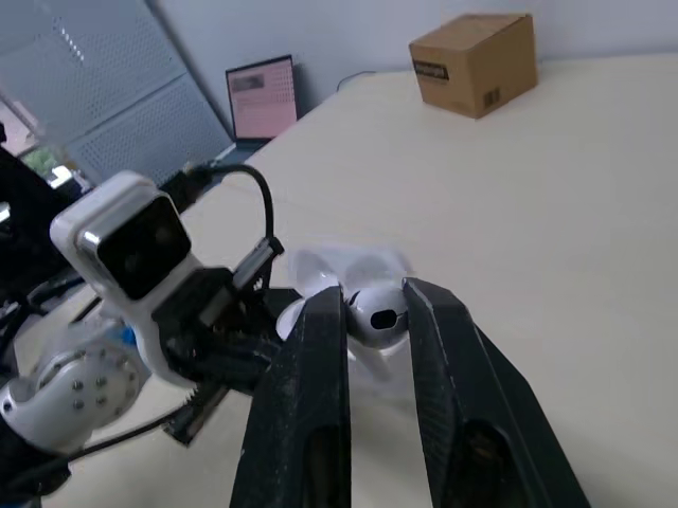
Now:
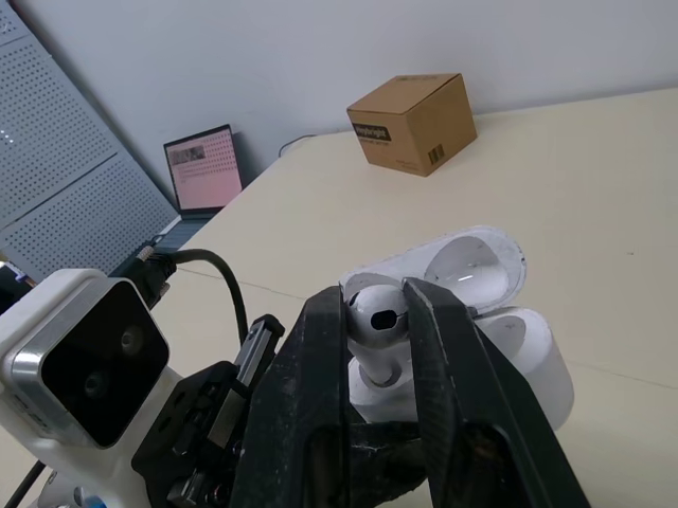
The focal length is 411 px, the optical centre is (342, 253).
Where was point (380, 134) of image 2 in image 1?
[439, 73]
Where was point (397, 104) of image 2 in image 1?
[460, 41]
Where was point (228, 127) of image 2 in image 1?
[289, 57]
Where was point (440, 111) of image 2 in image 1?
[502, 52]
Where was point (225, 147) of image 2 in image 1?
[284, 78]
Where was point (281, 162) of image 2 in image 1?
[337, 97]
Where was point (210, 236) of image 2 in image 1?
[262, 161]
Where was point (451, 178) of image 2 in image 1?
[504, 123]
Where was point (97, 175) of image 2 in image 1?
[161, 96]
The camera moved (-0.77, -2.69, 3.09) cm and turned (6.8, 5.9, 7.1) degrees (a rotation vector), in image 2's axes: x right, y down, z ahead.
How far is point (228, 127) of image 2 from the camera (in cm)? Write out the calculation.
In image 1: (289, 57)
Lens distortion: small
Corrected for the turn = (289, 57) rotated by (-6.8, -5.9, -7.1) degrees = (228, 121)
Parallax in y = 121 - 127 = -6 px, too small to triangulate
Depth ~ 99.1 cm
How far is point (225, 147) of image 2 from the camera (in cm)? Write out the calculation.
In image 1: (284, 78)
Lens distortion: small
Corrected for the turn = (284, 78) rotated by (-6.8, -5.9, -7.1) degrees = (225, 141)
Parallax in y = 141 - 147 = -6 px, too small to triangulate
Depth ~ 101.1 cm
